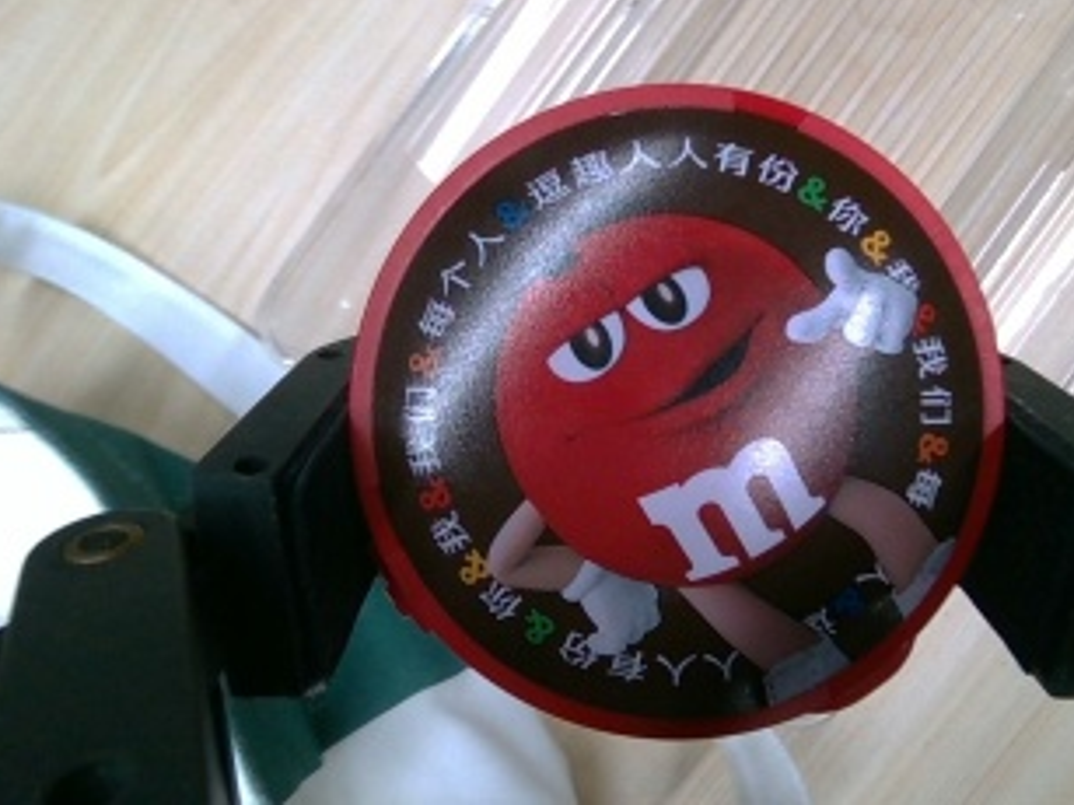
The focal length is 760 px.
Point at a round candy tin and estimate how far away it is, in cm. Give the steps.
Position in the image: (680, 365)
Endpoints: (676, 85), (676, 733)
Apparent size = 733 - 85 = 648 px
True size ~ 6.4 cm
Depth = focal length * true size / apparent size = 760 * 6.4 / 648 = 7.5 cm
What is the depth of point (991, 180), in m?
0.244
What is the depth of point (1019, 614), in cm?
8.0
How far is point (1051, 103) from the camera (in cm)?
24.4
